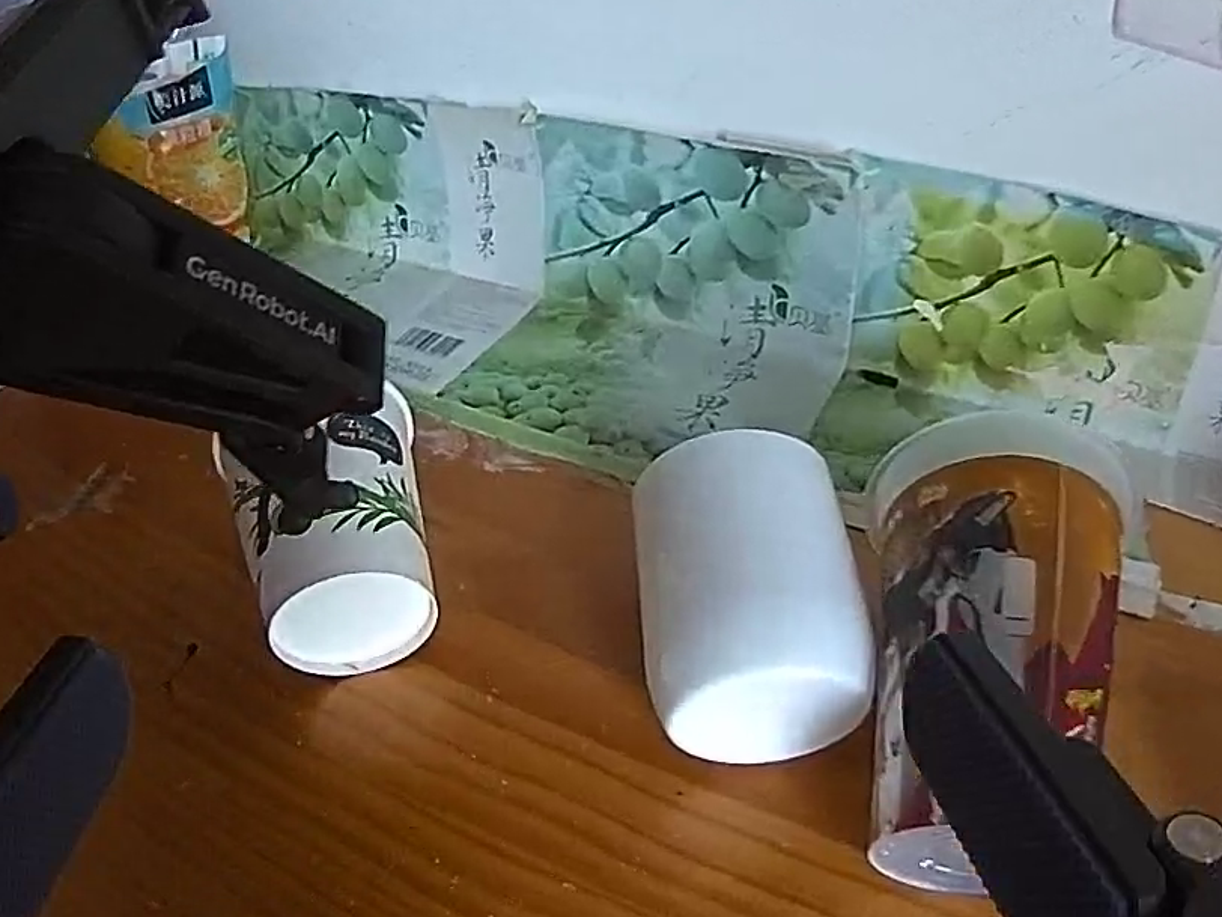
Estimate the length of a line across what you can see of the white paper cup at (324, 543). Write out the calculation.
Physical size: about 5.5 cm
Edges: (248, 566), (422, 515)
Size in the image = sqrt((422 - 248)^2 + (566 - 515)^2) = 181 px
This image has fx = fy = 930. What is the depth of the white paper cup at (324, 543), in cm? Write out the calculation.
Distance from the camera = focal length * physical size / size in the image = 930 * 5.5 / 181 = 28.3 cm
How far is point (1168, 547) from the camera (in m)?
0.291
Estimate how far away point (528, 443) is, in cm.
37.8
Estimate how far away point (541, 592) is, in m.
0.312
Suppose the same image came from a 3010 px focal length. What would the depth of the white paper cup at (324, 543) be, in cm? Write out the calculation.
Distance from the camera = focal length * physical size / size in the image = 3010 * 5.5 / 181 = 91.5 cm
